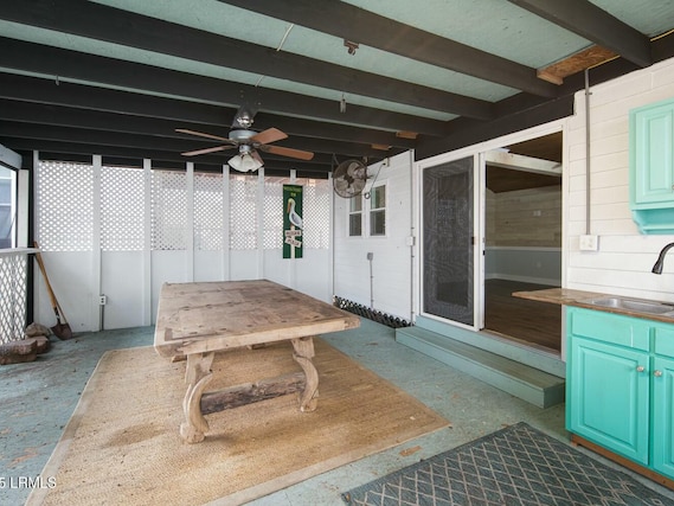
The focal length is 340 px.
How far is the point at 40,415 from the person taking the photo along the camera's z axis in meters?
2.57

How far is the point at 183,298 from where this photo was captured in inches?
122

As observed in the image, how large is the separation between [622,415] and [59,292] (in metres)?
6.36

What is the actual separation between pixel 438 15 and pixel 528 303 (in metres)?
5.09

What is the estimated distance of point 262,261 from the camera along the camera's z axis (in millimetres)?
6005

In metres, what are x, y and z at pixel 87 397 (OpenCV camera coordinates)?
(-2.10, 1.22, 2.84)

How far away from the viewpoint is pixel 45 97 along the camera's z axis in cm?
292

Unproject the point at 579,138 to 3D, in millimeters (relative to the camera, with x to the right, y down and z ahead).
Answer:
(1994, -942, 2729)

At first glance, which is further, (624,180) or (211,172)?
(211,172)

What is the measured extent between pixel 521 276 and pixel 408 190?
5277 millimetres

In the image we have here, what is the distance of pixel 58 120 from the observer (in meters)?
3.47

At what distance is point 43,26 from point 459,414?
11.9ft

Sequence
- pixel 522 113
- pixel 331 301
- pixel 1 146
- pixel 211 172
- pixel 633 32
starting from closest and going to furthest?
pixel 633 32 → pixel 522 113 → pixel 1 146 → pixel 211 172 → pixel 331 301

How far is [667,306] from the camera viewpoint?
2.07 metres

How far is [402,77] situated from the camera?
293 centimetres

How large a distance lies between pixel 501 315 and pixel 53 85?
5.70m

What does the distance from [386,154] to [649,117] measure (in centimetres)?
340

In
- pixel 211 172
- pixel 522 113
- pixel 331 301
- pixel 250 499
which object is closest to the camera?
pixel 250 499

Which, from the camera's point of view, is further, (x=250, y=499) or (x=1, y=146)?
(x=1, y=146)

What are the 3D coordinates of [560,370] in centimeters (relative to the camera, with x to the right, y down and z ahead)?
(188, 99, 280)

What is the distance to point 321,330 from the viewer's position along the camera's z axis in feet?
7.37

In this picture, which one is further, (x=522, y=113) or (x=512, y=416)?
(x=522, y=113)

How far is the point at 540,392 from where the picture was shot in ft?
8.57
